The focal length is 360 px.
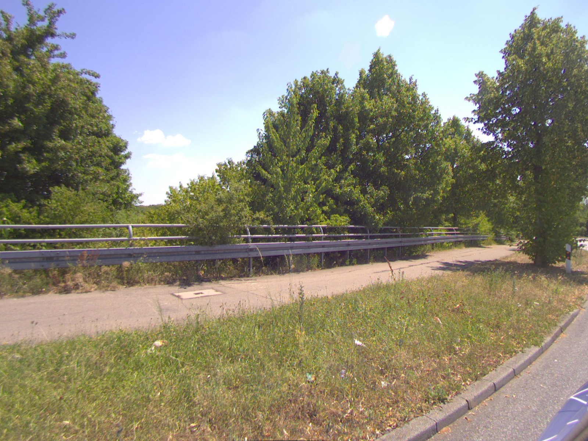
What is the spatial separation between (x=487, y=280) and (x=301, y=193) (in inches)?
230

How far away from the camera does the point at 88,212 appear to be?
7736 millimetres

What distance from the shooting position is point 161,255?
7.29 metres

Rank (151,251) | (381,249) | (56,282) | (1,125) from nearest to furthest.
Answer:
(56,282) < (151,251) < (1,125) < (381,249)

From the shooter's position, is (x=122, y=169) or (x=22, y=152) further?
(x=122, y=169)

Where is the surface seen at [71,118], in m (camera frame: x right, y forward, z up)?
(-5.67, 9.20, 2.51)

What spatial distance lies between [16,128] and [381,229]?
12149mm

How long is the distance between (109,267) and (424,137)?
1259 cm

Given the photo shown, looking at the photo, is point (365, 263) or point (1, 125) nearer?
point (1, 125)

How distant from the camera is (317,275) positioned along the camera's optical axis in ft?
28.3

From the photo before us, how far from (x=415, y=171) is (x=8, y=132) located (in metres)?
12.7

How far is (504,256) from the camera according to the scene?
605 inches

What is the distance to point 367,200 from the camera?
12.2m

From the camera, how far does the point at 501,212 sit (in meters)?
32.0

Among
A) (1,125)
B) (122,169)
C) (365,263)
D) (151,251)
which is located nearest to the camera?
(151,251)

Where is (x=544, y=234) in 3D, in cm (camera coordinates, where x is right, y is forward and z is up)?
(842, 1237, -46)

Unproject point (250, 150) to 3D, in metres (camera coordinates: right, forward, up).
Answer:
(-1.69, 14.27, 2.64)

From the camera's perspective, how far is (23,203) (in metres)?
8.31

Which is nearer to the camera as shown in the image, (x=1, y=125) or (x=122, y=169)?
(x=1, y=125)

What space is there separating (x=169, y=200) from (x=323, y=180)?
464 cm

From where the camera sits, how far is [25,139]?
8083 millimetres

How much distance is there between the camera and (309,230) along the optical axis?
10505mm

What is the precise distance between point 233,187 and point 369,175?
24.6ft
